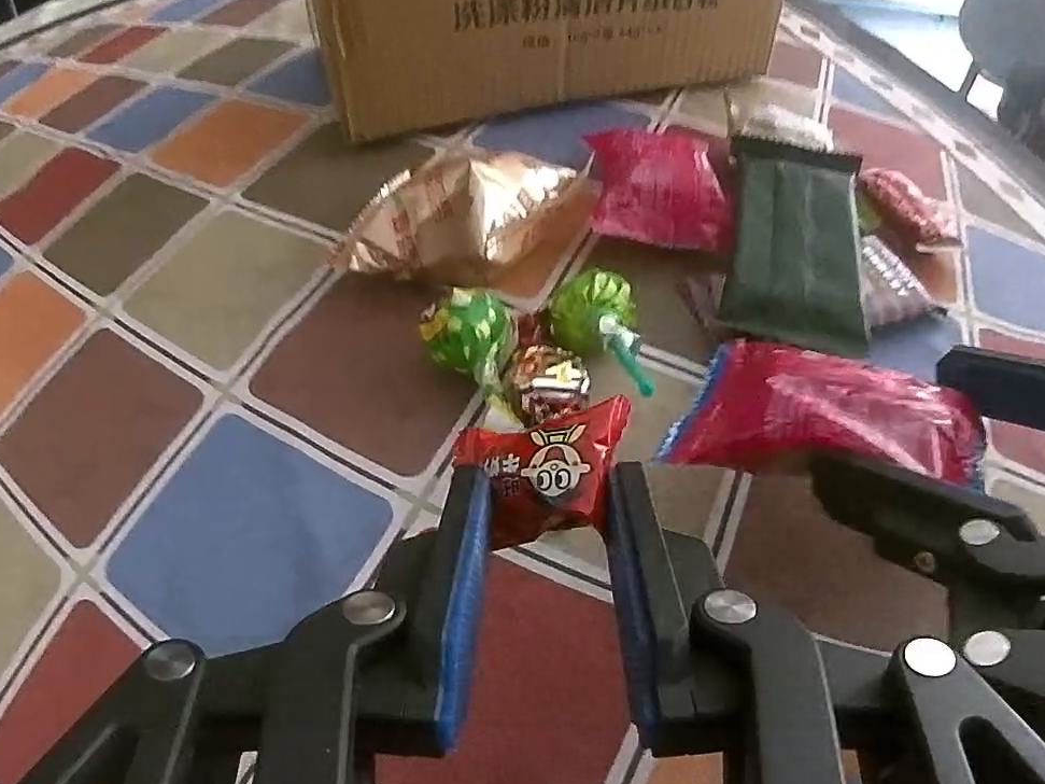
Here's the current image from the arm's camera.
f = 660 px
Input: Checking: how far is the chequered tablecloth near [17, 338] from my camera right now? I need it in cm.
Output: That's 20 cm.
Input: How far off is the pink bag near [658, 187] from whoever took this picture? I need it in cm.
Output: Looks like 23 cm.
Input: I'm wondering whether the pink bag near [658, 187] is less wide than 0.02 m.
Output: No.
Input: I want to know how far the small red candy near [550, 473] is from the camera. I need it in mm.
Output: Approximately 116 mm.
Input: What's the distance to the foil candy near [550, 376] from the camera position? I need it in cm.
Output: The depth is 18 cm.
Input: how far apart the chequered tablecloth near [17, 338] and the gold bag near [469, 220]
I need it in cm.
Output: That's roughly 19 cm.
